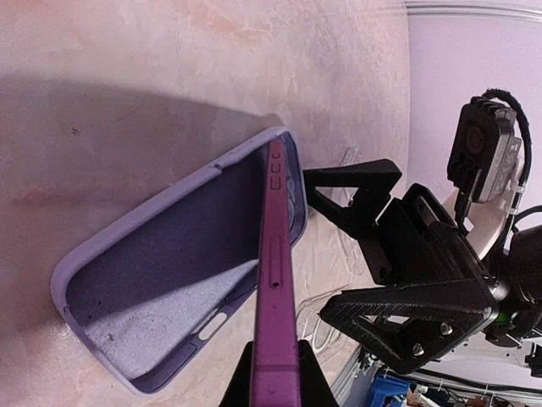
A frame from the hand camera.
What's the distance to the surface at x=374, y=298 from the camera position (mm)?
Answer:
119 mm.
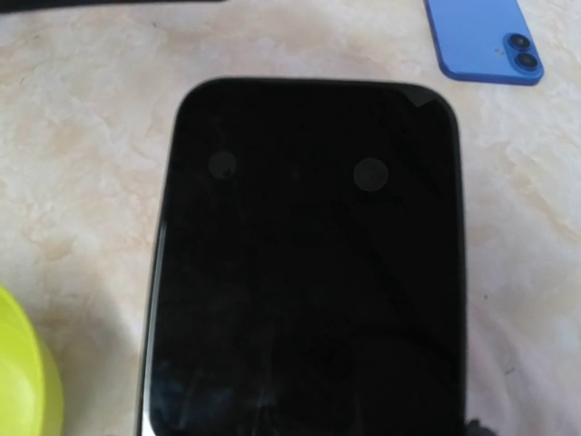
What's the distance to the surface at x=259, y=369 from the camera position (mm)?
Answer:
93 mm.
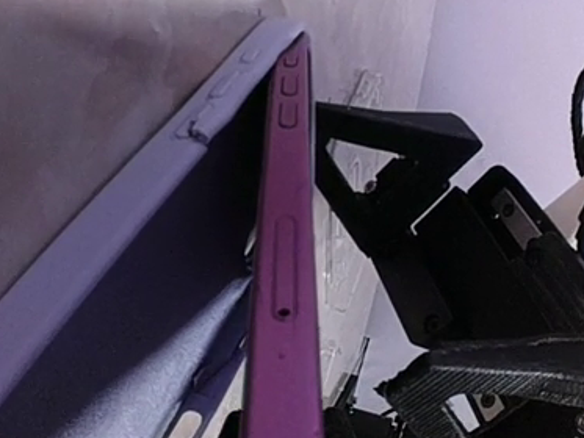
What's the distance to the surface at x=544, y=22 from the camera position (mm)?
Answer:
699 mm.
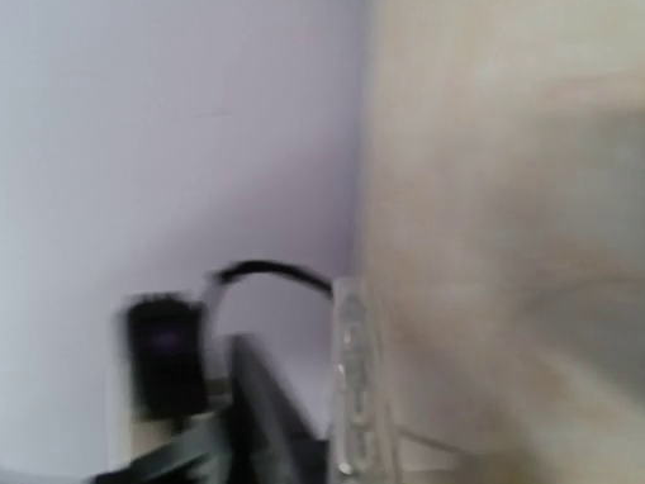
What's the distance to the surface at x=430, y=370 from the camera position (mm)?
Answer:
404 mm.
